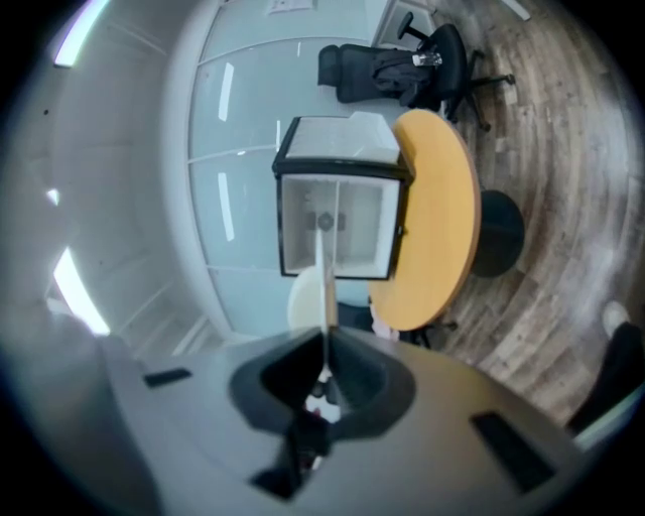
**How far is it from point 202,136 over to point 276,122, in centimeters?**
Somewhere around 71.1 cm.

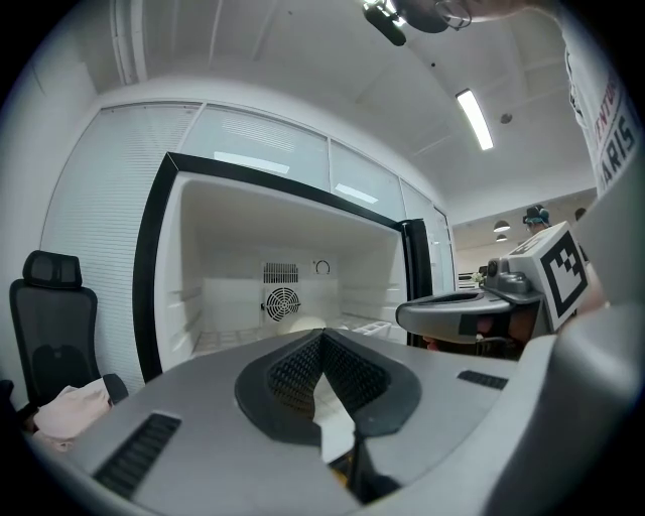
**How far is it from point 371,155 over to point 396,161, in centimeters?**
Somewhere around 60.8 cm.

